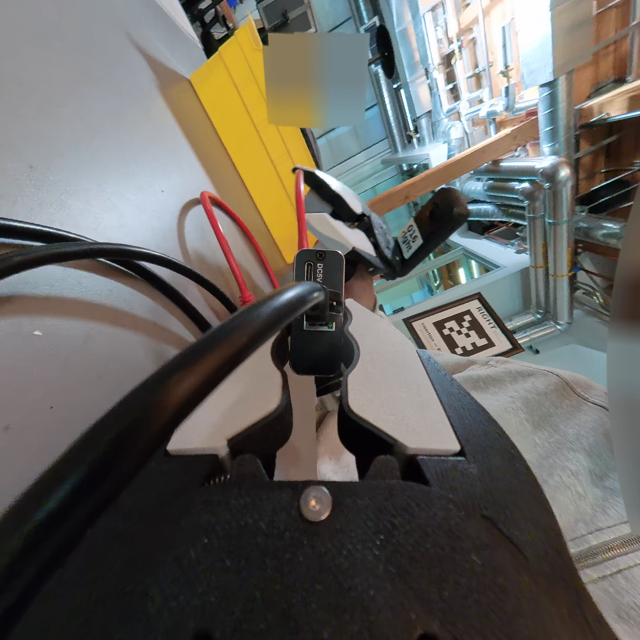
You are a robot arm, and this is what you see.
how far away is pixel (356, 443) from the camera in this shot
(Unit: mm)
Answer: 74 millimeters.
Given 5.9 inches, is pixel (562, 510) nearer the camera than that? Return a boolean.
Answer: False
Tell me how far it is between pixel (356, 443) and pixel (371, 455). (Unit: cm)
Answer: 0.5 centimeters.
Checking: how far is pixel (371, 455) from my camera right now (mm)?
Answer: 71 millimeters.
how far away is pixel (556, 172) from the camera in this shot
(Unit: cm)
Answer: 202.4 centimeters.
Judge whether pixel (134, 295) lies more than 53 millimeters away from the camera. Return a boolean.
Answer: True
